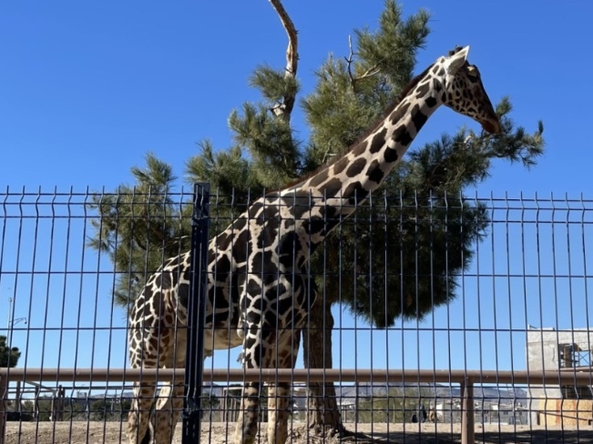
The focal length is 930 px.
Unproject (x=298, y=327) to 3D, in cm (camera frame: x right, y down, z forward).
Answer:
(2, 80, 706)

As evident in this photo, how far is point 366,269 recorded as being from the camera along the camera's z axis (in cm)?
1116

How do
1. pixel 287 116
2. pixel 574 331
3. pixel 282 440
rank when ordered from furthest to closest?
pixel 287 116
pixel 282 440
pixel 574 331

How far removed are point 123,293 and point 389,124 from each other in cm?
559

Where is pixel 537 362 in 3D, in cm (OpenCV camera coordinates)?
(573, 334, 2174)

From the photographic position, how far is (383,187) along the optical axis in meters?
10.6

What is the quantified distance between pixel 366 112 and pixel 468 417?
6338mm

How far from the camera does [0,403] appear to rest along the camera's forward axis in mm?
5308

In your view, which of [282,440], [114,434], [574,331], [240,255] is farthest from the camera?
[114,434]

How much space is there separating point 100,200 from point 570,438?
7439mm

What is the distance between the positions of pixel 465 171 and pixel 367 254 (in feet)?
5.29

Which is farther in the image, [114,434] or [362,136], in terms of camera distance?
[114,434]

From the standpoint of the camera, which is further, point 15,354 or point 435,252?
point 15,354

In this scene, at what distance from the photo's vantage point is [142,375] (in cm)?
534

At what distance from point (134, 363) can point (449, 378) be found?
12.9 feet

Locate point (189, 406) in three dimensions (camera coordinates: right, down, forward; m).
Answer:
(-0.60, 1.04, 5.29)

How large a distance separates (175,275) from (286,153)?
364 centimetres

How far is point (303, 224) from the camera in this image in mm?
7727

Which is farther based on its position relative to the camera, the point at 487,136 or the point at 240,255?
the point at 487,136

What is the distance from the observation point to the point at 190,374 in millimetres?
5396

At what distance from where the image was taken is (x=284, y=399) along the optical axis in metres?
7.28

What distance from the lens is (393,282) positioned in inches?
426

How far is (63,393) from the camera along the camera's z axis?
17.9ft
